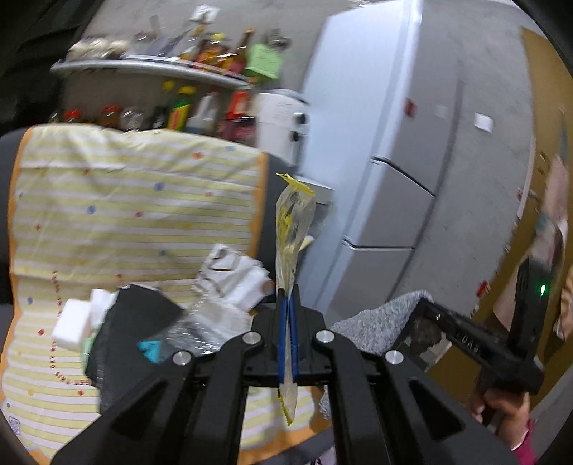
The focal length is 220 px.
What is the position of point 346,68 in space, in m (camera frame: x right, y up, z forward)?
(0.233, 0.673, 0.637)

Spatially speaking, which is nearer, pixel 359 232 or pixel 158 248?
pixel 158 248

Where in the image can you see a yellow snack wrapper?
[292, 222]

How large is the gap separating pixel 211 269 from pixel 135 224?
18.1 centimetres

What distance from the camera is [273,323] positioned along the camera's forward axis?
0.089m

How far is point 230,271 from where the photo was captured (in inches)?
17.62

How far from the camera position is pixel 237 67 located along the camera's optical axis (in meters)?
0.602

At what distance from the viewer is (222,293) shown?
459mm

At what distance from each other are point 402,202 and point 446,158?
1.407 ft

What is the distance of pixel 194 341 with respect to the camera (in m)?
0.248

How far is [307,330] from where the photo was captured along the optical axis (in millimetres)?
87

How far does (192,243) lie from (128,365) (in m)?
0.271

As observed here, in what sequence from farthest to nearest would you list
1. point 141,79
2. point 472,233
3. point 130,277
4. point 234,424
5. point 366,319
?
point 472,233 > point 141,79 > point 130,277 > point 366,319 > point 234,424

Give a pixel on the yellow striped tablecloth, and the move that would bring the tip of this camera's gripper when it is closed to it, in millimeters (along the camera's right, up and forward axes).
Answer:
(136,200), offset (-259, 105, 185)

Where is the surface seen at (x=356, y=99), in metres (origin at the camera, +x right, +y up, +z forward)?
(0.241, 0.484, 0.612)

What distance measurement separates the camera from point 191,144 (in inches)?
14.72

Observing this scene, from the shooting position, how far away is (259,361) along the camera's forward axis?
7.0 cm

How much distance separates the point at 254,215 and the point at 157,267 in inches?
9.24

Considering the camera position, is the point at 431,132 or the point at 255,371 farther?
the point at 431,132
